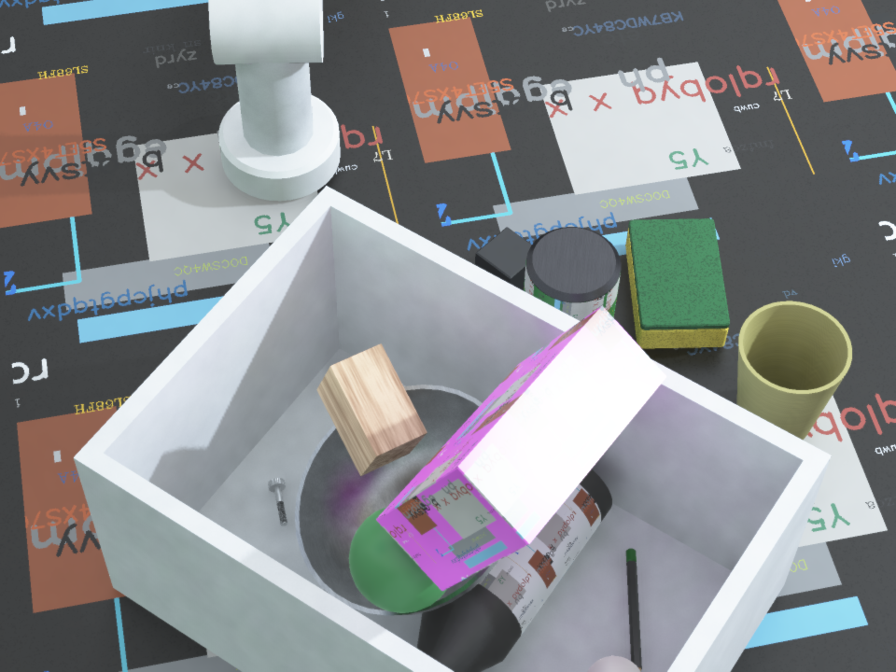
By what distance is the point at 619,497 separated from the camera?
1234 mm

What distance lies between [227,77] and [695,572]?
1.920ft

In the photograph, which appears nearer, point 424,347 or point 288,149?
point 424,347

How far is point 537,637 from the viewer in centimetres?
118.4

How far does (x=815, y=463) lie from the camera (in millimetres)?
1071

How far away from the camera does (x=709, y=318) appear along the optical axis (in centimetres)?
130.5

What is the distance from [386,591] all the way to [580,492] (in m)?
0.180

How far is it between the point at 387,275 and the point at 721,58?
1.476 ft

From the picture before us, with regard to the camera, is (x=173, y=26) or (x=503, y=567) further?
(x=173, y=26)

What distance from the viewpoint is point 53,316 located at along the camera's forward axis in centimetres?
133.6

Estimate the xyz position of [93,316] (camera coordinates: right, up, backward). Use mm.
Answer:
(-269, 15, -1337)

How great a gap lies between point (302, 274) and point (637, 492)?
27.4 centimetres

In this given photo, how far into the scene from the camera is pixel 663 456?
1.163m

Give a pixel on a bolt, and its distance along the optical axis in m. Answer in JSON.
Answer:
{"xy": [277, 489], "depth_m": 1.238}

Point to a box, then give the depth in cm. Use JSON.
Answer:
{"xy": [522, 451], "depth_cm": 99.1}

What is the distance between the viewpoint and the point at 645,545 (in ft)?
4.023

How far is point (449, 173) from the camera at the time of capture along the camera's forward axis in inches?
56.07

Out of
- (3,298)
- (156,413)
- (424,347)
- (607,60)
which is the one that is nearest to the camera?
(156,413)

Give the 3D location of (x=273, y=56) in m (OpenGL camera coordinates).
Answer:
(-0.127, 0.204, -1.287)
